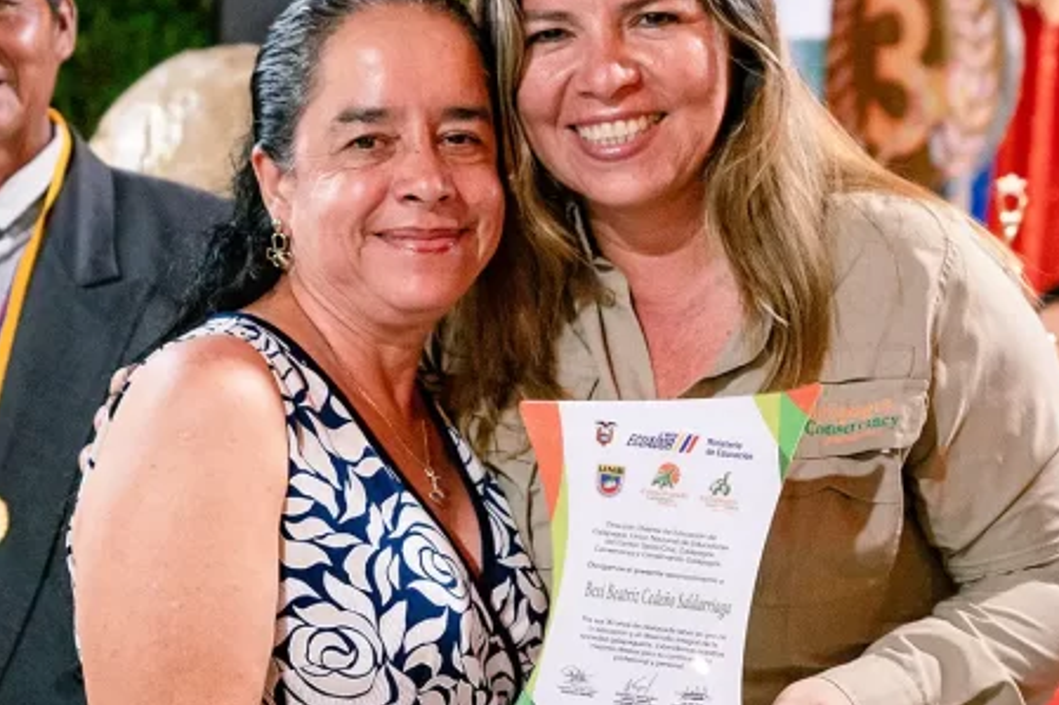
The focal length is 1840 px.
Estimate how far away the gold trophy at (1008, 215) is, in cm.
266.9
